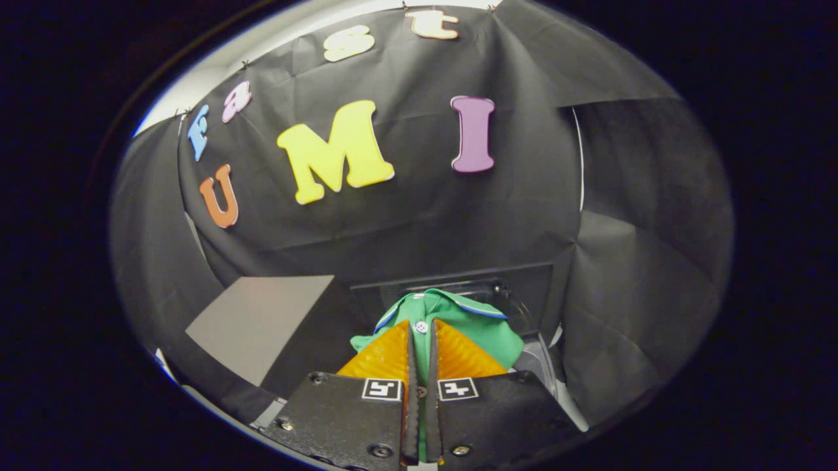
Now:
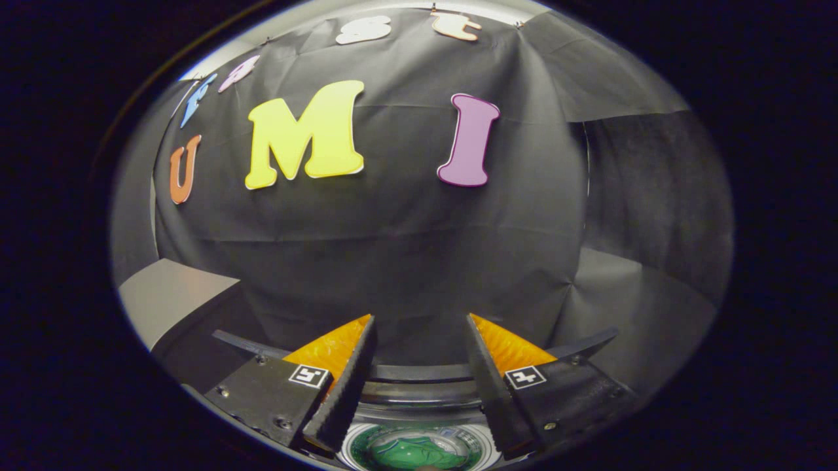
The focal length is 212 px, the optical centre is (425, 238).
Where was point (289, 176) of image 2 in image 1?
[335, 189]
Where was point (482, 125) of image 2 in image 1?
[481, 120]
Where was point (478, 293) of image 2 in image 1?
[502, 254]
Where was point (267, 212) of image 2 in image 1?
[320, 218]
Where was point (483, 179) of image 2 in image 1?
[490, 164]
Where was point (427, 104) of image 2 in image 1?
[432, 112]
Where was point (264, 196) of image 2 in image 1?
[316, 207]
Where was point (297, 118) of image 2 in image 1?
[326, 140]
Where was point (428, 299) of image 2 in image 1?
[463, 263]
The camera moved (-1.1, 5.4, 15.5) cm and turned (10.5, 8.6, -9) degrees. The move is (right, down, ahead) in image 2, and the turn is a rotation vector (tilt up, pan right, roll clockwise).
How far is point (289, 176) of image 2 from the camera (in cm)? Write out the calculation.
Same point in image 1: (335, 189)
Lens distortion: too large to triangulate
Depth ≈ 43.7 cm
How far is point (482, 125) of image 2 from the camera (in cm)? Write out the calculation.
Same point in image 1: (481, 120)
Lens distortion: too large to triangulate
Depth ≈ 45.0 cm
